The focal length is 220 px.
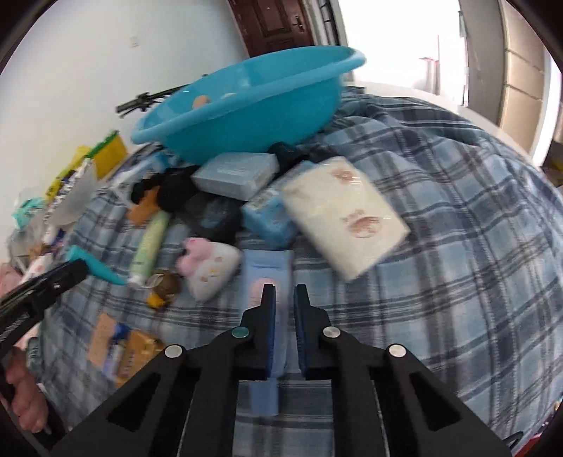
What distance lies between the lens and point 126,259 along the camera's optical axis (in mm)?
203

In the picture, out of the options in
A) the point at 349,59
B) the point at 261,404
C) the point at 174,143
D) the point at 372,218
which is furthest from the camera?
the point at 174,143

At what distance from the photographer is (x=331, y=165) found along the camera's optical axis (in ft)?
0.47

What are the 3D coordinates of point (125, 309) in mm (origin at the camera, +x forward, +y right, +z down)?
(165, -155, 74)

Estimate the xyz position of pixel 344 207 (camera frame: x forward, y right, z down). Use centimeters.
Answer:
(13.0, 4.0, -1.7)

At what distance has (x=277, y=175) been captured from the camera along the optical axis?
0.19 m

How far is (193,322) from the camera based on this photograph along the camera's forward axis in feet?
0.46

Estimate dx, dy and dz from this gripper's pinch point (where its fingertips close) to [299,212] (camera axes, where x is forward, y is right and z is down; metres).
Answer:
(0.004, 0.011, -0.050)

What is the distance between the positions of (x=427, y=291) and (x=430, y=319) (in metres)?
0.02

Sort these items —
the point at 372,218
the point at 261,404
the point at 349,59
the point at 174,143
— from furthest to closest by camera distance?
the point at 174,143 → the point at 349,59 → the point at 372,218 → the point at 261,404

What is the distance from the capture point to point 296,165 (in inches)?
7.42

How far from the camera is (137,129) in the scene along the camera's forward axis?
217 millimetres

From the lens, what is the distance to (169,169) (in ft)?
0.71

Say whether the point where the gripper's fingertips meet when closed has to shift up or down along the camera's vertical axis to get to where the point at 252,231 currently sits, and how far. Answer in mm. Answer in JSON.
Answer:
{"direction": "up", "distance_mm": 39}

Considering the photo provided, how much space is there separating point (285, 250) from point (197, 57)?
7.522 ft

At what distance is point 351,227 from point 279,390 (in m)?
0.11

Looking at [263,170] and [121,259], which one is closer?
[263,170]

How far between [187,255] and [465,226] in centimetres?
21.7

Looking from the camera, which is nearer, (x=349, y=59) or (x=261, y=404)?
(x=261, y=404)

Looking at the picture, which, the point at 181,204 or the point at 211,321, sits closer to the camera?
the point at 211,321

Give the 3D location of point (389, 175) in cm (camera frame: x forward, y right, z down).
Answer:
(16.8, 9.6, -5.3)

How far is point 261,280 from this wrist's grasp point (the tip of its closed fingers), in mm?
21

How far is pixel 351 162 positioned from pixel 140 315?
0.788 feet

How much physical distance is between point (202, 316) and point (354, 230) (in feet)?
0.39

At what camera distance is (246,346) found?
2.93 inches

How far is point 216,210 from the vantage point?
0.21 meters

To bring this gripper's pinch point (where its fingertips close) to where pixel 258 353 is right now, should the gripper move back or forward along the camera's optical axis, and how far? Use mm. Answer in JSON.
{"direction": "back", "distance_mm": 58}
